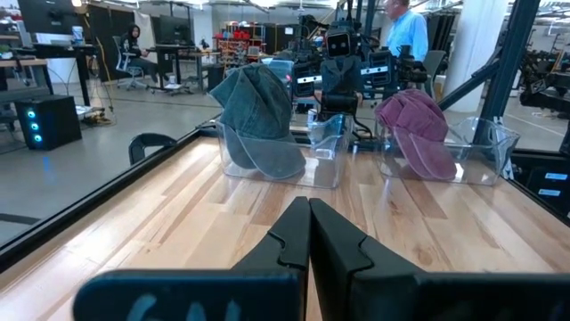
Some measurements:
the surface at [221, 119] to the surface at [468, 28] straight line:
367.7 cm.
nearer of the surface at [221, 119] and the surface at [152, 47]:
The surface at [221, 119].
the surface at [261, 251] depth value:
6.5 cm.
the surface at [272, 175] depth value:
53.5 cm.
